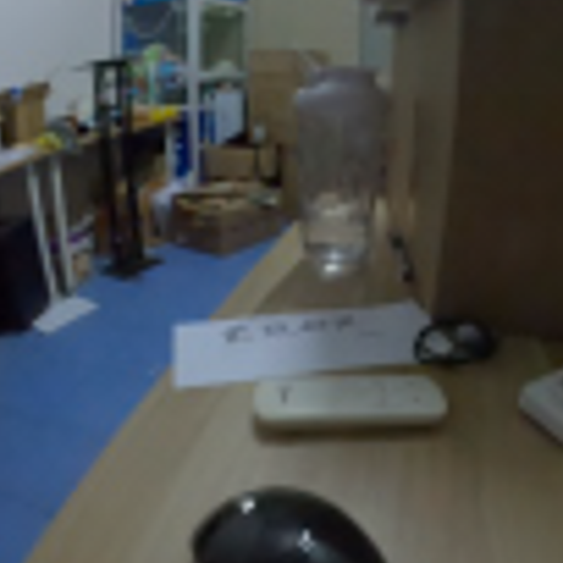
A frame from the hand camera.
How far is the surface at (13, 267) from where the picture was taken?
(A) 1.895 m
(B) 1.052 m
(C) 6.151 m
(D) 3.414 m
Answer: (A) 1.895 m
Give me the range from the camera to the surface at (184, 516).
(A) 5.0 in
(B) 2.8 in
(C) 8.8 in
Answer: (C) 8.8 in
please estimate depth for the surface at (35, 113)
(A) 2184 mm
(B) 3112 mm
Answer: (A) 2184 mm
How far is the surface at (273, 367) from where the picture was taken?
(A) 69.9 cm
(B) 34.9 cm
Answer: (B) 34.9 cm
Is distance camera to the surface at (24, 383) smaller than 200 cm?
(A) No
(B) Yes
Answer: (B) Yes
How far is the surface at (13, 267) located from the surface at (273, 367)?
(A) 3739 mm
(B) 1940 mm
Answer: (B) 1940 mm
